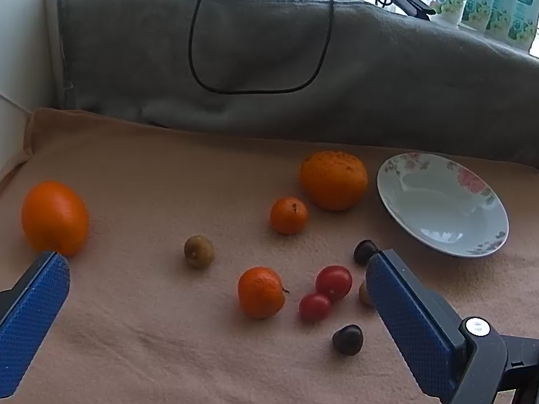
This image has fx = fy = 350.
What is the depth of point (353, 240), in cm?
33.1
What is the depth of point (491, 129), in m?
0.411
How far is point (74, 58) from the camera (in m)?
0.434
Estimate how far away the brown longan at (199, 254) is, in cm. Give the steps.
Physical size ~ 3.1 cm
Edges: (196, 235), (202, 270)
Apparent size = sqrt((202 - 196)**2 + (270 - 235)**2) = 36 px
Depth = focal length * physical size / apparent size = 350 * 3.1 / 36 = 30.1 cm
